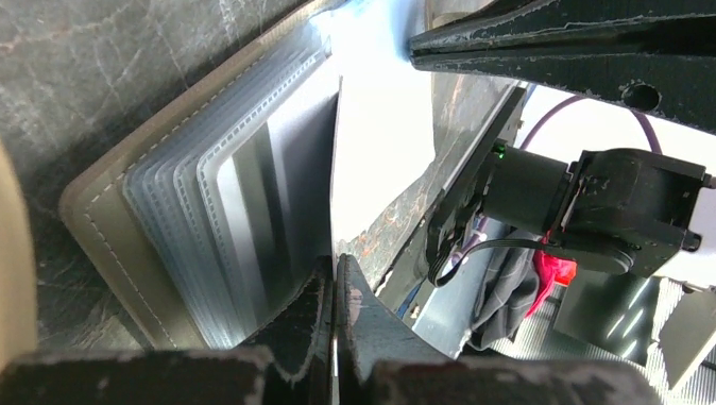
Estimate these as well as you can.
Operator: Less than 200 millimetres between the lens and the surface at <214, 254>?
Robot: Yep.
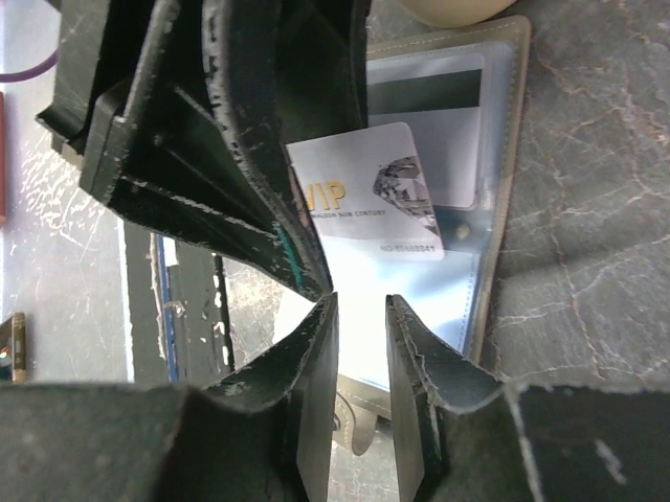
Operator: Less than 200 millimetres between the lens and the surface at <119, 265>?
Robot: Nope.
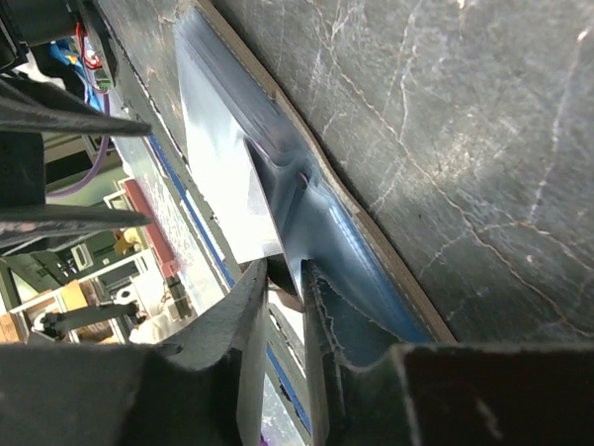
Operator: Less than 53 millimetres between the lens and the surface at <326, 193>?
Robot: Nope.
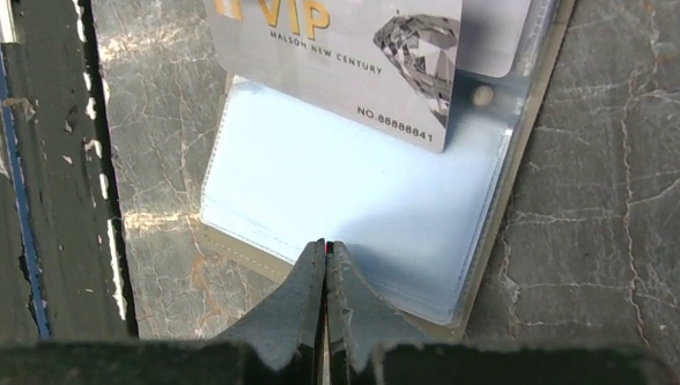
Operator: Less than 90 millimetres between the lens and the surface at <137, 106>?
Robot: Nope.
